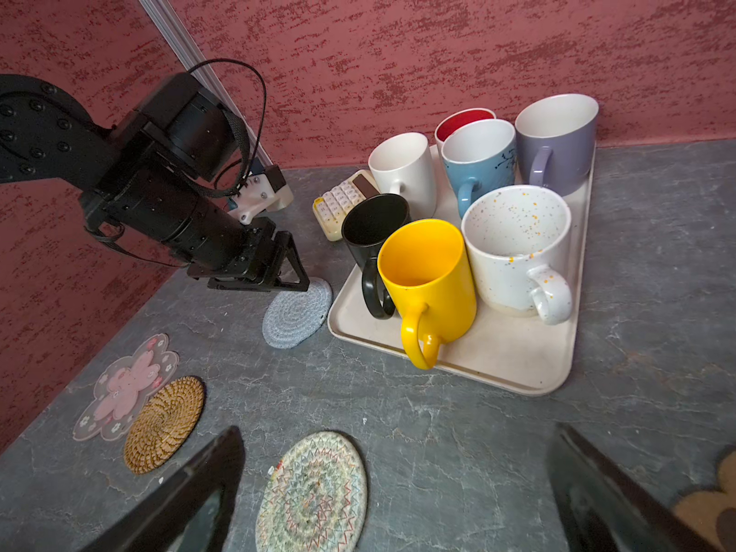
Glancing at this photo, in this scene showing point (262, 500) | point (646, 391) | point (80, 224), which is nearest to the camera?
point (646, 391)

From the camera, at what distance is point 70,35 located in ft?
1.80

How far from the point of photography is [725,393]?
0.21m

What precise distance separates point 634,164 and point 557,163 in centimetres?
12.2

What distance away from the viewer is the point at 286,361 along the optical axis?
1.309 feet

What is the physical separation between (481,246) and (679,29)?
1.043ft

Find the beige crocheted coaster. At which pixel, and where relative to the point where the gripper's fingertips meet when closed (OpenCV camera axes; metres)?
(312, 493), offset (-0.054, 0.133, 0.190)

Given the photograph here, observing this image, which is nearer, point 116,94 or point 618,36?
point 618,36

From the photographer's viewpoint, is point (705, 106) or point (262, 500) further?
point (705, 106)

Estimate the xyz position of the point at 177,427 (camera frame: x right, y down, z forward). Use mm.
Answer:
(-227, 170, 396)

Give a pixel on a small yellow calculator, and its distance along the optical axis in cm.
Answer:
[342,198], 54.0 cm

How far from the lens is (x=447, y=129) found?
44.2 cm

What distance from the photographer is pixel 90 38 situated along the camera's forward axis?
568 millimetres

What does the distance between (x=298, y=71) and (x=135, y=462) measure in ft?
2.03

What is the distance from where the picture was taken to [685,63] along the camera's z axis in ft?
1.06

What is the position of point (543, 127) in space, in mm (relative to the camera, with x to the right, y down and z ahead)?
(225, -177, 374)

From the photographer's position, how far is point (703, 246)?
0.902ft

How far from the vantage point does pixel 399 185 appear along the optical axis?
37.2 cm

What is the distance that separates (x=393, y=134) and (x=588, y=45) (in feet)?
1.06
